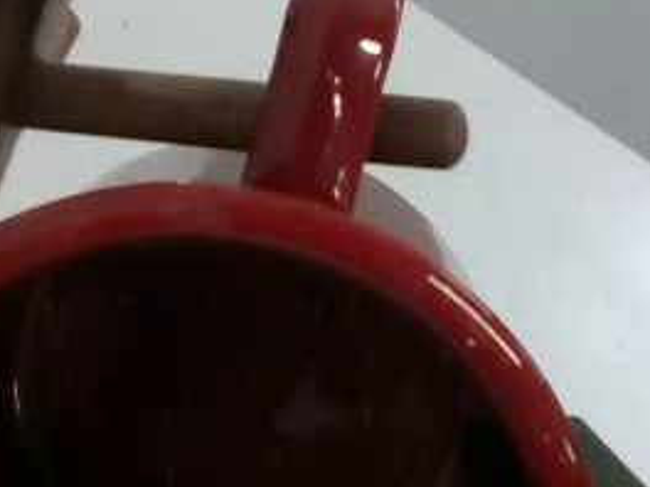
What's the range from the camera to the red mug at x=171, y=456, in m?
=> Approximately 0.234m
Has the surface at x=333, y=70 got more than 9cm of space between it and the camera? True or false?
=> True
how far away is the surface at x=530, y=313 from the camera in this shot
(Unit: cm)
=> Approximately 60.3cm
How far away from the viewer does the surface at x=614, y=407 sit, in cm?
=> Approximately 59.1cm
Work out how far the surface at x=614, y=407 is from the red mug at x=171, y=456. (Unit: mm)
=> Approximately 385mm
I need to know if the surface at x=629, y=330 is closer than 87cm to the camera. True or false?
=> True
